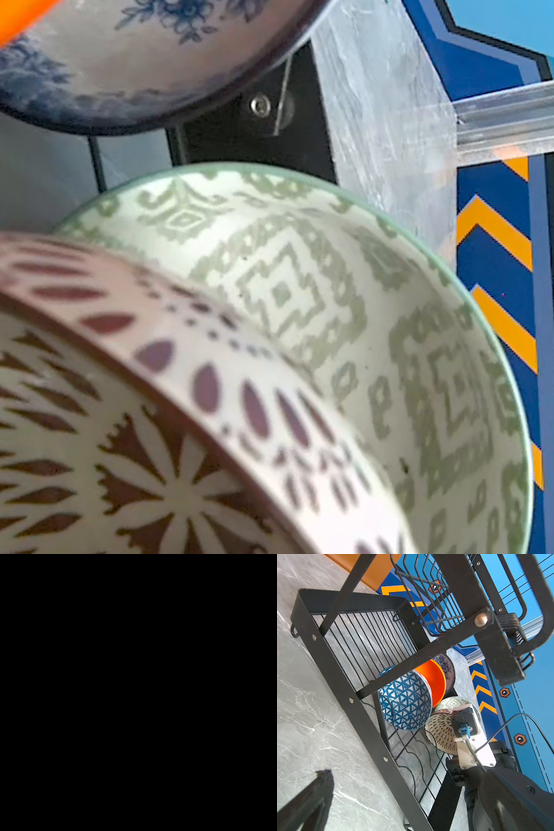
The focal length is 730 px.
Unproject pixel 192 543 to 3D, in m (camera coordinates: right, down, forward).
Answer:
(-0.013, 0.043, 0.137)

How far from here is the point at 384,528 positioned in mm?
78

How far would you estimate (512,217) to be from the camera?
615 mm

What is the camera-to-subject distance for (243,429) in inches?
2.80

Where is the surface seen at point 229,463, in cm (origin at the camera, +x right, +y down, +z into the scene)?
(-0.3, 1.5, 6.9)

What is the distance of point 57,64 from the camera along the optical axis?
164 millimetres

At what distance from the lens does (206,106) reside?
5.34 inches

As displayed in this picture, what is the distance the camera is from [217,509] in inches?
5.18

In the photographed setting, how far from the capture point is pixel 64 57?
0.545 ft

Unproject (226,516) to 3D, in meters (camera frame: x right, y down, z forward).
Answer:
(-0.007, 0.038, 0.131)

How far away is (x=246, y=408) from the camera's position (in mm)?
74

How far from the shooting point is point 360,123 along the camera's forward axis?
40.3cm
